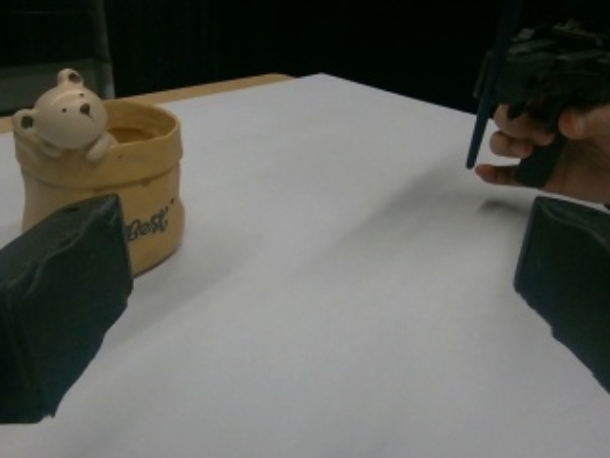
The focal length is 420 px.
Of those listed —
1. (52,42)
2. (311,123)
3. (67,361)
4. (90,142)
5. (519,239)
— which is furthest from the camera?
(52,42)

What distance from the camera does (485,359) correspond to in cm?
20.9

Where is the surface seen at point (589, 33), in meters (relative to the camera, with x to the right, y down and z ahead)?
(0.181, -0.124, 0.266)

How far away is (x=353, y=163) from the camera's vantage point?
0.408 meters

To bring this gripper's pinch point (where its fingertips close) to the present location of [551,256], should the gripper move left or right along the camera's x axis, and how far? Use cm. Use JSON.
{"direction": "right", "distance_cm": 4.1}

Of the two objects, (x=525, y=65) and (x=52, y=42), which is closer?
(x=525, y=65)

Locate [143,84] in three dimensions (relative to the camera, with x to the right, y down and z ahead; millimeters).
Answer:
(-937, -837, 2372)

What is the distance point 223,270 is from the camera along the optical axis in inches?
9.49

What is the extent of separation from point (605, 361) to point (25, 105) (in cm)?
193.9

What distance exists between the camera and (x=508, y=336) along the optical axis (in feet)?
0.740

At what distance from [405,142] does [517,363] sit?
1.054 feet

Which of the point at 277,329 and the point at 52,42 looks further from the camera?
the point at 52,42

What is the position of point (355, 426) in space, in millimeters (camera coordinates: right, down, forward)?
(20, 80, 168)

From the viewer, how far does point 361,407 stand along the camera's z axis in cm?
17.5

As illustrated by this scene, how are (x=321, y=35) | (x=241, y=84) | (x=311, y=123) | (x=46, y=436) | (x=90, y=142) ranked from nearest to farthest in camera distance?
1. (x=46, y=436)
2. (x=90, y=142)
3. (x=311, y=123)
4. (x=241, y=84)
5. (x=321, y=35)

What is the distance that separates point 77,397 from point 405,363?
144 mm

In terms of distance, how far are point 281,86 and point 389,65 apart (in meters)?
0.559

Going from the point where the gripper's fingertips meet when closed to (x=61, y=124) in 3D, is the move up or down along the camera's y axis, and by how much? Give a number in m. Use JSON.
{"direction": "up", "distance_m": 0.043}

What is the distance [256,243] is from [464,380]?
0.471 ft

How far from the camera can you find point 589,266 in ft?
0.239

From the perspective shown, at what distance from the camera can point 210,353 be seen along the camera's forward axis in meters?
0.188

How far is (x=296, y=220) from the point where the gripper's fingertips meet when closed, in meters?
0.190

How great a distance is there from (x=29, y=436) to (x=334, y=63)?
1222 mm

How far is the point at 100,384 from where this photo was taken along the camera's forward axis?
0.167 meters

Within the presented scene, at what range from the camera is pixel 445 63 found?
0.974 m

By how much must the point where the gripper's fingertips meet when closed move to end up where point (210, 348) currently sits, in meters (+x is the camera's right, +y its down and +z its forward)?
(-0.051, 0.053, 0.079)
